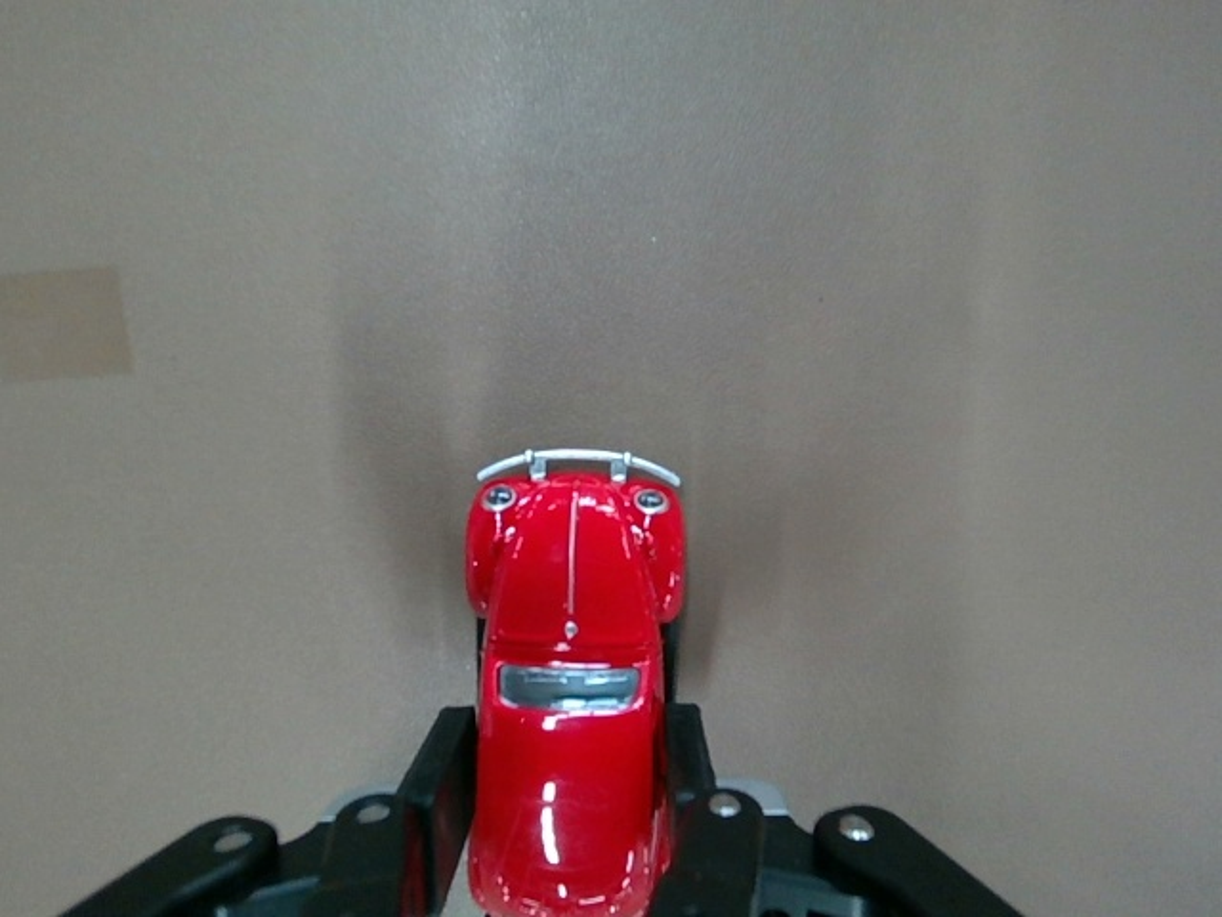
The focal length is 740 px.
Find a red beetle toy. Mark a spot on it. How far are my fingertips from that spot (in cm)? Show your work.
Where the fingertips would meet: at (570, 746), depth ≈ 16.4 cm
Red beetle toy: at (575, 553), depth ≈ 14.2 cm
Forward = object depth − fingertip depth = 14.2 − 16.4 = -2.2 cm
Right of the fingertips ≈ 0.2 cm
Down from the fingertips ≈ -4.6 cm
Total distance = √(forward² + right² + down²) = √((-2.2)² + 0.2² + (-4.6)²) = 5.1 cm
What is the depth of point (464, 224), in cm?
15.8
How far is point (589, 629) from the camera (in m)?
0.139
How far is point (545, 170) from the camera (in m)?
0.156
